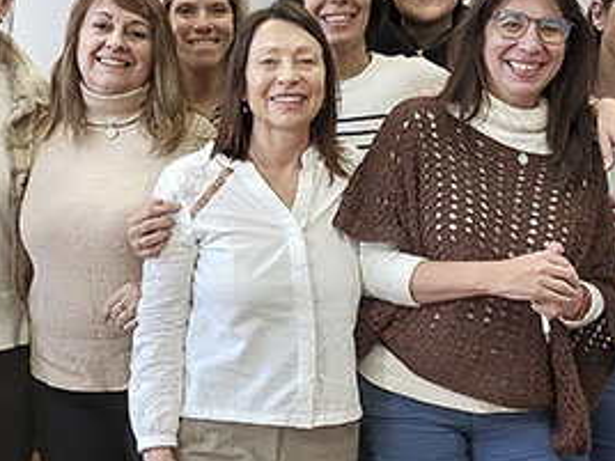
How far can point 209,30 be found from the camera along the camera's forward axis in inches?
111

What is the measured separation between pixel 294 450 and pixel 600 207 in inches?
24.8

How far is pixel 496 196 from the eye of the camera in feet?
7.90

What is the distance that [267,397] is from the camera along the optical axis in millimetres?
2308

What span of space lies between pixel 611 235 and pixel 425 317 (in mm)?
341

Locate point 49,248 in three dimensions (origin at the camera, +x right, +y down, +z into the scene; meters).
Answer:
(-0.44, 0.03, 2.56)

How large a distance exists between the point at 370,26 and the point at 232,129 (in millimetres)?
671

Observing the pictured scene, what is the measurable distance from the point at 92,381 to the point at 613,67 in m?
1.08

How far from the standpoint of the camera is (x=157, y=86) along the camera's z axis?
2608 mm

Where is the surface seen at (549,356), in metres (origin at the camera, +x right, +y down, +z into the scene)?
(0.39, 0.20, 2.40)

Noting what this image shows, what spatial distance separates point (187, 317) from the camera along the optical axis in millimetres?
2369

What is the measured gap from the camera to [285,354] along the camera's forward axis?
231 cm

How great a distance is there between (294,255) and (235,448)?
31 cm

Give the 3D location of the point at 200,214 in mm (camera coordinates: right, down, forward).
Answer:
(-165, -24, 2350)

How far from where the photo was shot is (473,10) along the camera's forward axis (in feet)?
8.08

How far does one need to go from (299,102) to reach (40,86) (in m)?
0.62

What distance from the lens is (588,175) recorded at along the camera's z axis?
2446mm

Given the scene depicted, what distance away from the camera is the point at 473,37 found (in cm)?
246
